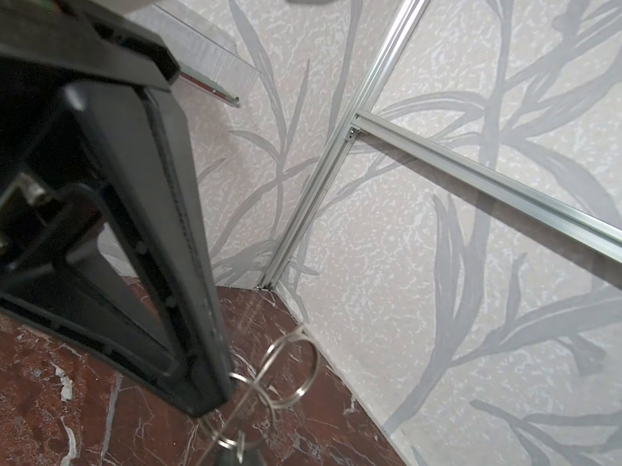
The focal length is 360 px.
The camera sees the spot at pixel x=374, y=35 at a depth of 75.1 cm.
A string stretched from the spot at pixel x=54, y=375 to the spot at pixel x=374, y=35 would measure 74.9 cm.
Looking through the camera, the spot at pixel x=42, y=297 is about 8.4 cm away.
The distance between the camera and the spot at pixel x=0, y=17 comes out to 5.0 cm.
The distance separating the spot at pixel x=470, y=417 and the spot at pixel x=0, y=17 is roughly 66.5 cm.
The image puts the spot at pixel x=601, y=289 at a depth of 52.6 cm.
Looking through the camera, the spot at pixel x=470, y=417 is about 58.4 cm away.
